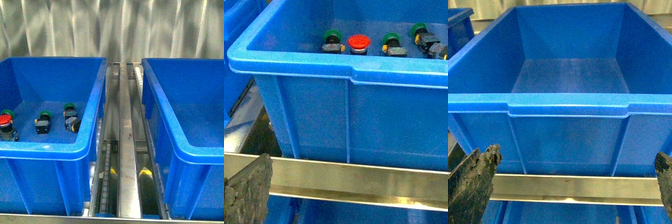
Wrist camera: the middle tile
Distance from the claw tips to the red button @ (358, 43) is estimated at 0.43 meters.
